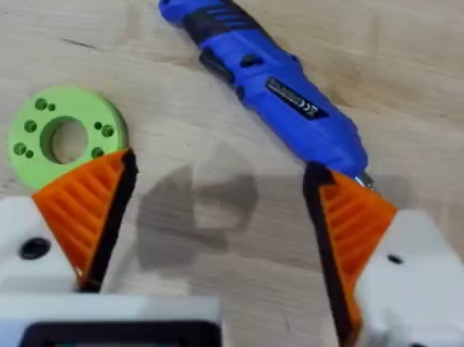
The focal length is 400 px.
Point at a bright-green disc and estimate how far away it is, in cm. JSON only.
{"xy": [62, 103], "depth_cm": 31.1}
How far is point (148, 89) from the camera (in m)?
0.333
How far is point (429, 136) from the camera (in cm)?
32.7
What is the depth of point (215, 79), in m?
0.334
